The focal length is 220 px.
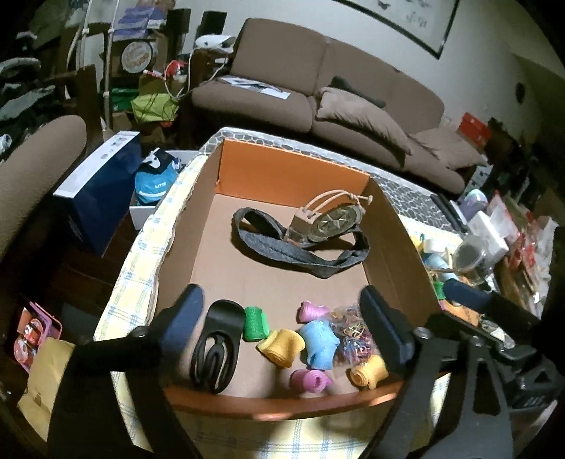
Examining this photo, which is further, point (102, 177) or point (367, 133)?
point (367, 133)

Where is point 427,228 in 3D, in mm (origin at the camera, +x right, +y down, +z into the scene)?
(366, 1, 457)

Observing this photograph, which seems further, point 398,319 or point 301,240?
point 301,240

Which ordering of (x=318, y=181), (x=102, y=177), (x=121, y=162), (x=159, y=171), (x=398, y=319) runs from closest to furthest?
(x=398, y=319), (x=318, y=181), (x=102, y=177), (x=121, y=162), (x=159, y=171)

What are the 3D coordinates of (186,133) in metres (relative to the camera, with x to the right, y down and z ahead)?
(-0.502, -0.505, 1.019)

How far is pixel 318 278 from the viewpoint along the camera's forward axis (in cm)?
26.6

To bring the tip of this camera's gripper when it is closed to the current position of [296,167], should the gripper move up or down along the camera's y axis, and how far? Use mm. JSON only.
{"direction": "up", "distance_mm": 121}

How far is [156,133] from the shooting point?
100.8cm

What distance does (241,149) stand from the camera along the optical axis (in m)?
0.281

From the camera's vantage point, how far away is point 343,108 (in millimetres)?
872

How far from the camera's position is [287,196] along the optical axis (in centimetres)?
33.4

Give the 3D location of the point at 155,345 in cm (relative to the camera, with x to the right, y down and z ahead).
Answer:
(-4.6, 4.4, 6.3)

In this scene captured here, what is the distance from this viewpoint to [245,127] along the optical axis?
3.145 ft

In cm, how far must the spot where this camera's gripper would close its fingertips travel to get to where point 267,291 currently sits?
11.2

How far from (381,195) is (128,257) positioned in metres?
0.344

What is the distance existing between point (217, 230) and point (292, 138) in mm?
854

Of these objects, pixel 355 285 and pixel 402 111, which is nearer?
pixel 355 285

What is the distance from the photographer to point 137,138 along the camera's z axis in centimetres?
63.3

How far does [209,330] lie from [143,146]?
124.1 centimetres

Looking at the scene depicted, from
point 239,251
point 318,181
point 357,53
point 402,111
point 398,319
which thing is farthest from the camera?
point 402,111

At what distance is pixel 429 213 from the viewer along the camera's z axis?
0.532 metres

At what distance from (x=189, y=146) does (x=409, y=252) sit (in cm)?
116.5

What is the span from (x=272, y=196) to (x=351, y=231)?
13.1cm

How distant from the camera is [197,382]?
13.5cm

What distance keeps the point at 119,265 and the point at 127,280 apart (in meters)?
0.535

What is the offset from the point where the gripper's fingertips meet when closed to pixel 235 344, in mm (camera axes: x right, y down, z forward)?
(-36, 60, 27)

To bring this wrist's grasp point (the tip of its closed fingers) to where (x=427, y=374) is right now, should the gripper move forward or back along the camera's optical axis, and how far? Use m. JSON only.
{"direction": "back", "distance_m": 0.085}
